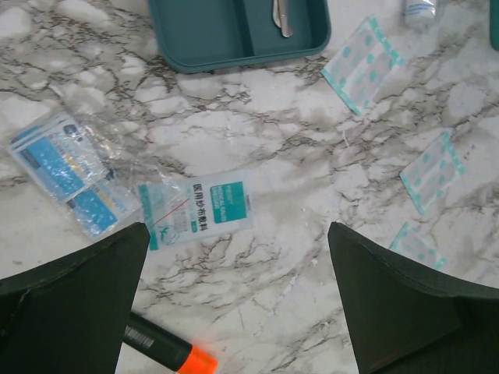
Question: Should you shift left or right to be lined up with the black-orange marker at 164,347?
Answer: With the gripper as reference, the black-orange marker at 164,347 sits to the left.

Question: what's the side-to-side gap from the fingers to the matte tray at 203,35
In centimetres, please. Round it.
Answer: Taken left-right from the claw, the matte tray at 203,35 is located 4 centimetres left.

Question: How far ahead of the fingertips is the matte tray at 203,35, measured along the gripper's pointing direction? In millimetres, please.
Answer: Along the tool axis, the matte tray at 203,35 sits beyond the tool tip by 195 millimetres.

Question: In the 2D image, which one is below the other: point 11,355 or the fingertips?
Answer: Point 11,355 appears below the fingertips in the 2D image.

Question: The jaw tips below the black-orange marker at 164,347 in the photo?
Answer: No.

